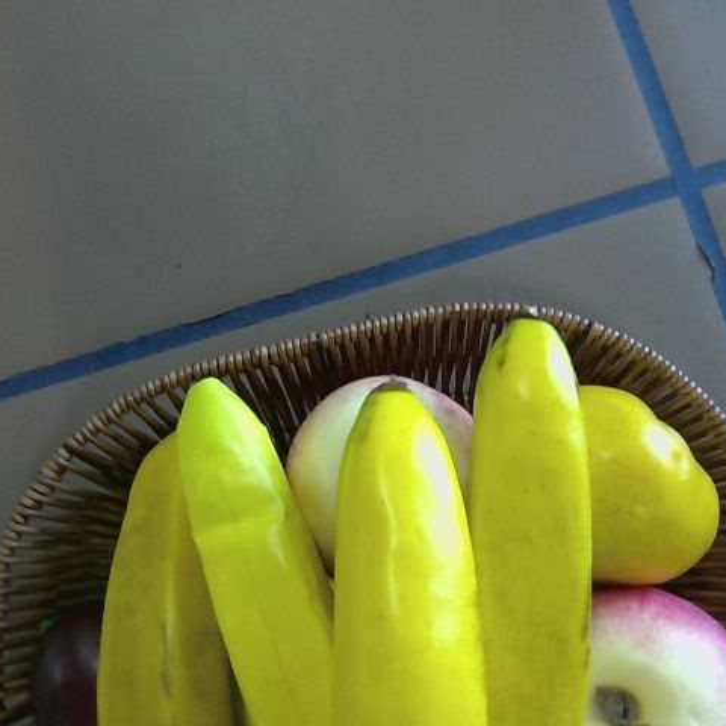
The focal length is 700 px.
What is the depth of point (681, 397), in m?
0.272
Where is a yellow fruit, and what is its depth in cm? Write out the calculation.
Location: (654, 498)
Endpoints: (647, 406), (659, 582)
Apparent size = √((659 - 647)² + (582 - 406)²) = 176 px
Real size ≈ 6.2 cm
Depth = focal length × real size / apparent size = 700 × 6.2 / 176 = 24.7 cm
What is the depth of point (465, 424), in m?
0.249
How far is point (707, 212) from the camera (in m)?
0.320
